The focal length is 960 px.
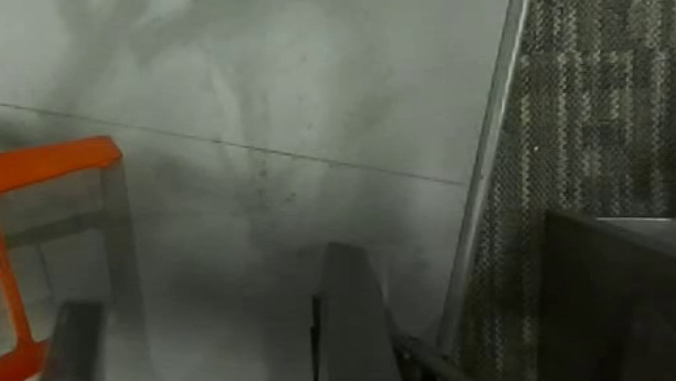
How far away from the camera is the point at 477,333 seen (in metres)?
1.276

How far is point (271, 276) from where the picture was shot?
128.9 centimetres

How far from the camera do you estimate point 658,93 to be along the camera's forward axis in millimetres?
1255

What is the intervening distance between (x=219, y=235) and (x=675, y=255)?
636 millimetres

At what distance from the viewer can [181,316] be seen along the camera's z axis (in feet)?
4.244

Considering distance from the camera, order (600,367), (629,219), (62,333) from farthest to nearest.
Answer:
1. (629,219)
2. (600,367)
3. (62,333)

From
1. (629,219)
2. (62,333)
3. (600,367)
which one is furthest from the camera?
(629,219)

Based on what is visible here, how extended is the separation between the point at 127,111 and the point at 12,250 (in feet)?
0.840

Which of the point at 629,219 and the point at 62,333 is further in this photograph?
the point at 629,219

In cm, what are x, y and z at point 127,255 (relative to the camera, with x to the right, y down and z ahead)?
(-29.0, 9.0, 129.4)

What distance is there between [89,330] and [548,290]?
1.127 m

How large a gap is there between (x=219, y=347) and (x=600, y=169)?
1.773 feet

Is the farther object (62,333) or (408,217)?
(408,217)

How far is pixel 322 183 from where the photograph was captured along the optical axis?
1283 mm

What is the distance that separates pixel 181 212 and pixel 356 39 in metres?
0.324

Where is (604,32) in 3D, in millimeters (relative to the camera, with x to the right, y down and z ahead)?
(320, -192, 1251)

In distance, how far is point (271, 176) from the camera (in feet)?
4.210

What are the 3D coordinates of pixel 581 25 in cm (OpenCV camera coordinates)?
(29.2, -20.1, 125.1)

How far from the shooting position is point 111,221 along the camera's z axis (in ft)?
4.238

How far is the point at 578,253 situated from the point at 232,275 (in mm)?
447

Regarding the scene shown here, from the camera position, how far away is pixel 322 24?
127.1cm

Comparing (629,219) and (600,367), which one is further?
(629,219)

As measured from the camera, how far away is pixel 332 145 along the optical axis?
1279mm
